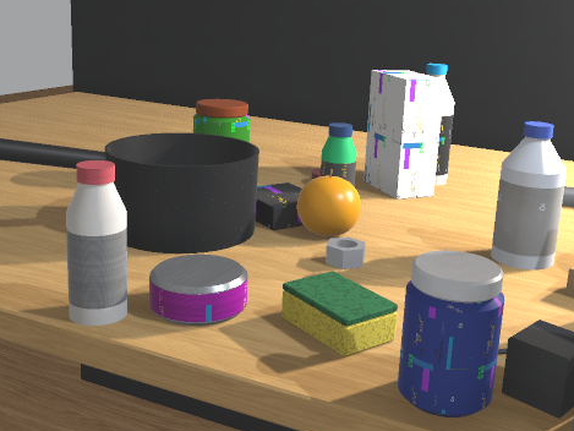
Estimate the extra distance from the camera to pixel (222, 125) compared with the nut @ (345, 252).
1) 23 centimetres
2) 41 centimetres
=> 1)
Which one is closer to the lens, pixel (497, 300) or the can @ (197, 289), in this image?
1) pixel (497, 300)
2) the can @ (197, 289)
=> 1)
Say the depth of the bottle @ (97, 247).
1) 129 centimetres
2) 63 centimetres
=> 2)
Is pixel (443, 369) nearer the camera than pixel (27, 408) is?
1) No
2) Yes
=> 2)
